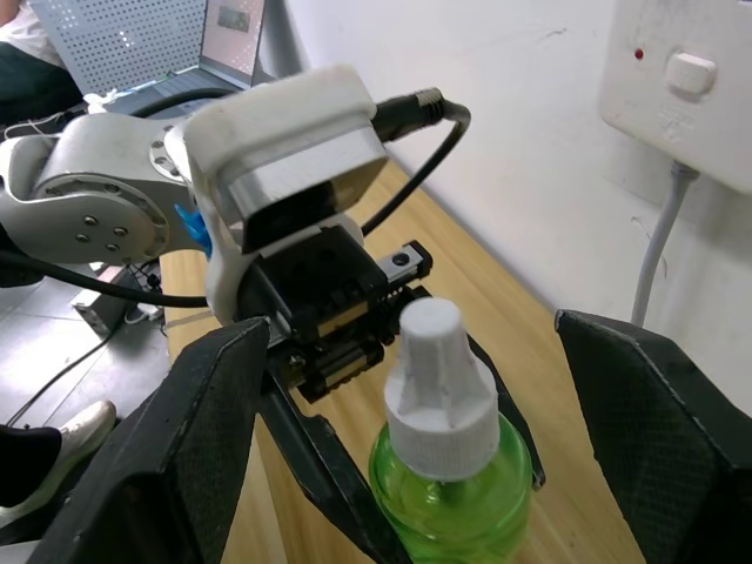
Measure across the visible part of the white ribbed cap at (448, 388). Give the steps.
Physical size ≈ 2.6 cm
Endpoints: (386, 394), (494, 385)
Apparent size = sqrt((494 - 386)^2 + (394 - 385)^2) = 108 px
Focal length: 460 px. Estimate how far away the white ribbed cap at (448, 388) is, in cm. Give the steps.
Depth = focal length * physical size / apparent size = 460 * 2.6 / 108 = 11.1 cm
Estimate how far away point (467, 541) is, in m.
0.116
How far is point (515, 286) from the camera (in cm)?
39.2
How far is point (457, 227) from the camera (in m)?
0.464
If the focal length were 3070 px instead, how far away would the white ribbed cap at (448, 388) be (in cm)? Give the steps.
Depth = focal length * physical size / apparent size = 3070 * 2.6 / 108 = 73.9 cm
